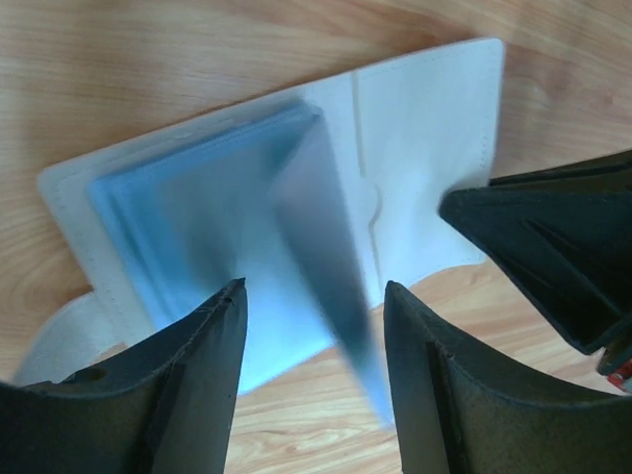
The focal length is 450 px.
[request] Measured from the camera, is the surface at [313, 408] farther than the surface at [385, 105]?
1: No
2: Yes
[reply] 2
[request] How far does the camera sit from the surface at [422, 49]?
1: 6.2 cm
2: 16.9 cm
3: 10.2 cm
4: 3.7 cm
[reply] 2
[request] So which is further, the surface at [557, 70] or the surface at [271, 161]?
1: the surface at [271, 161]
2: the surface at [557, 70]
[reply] 2
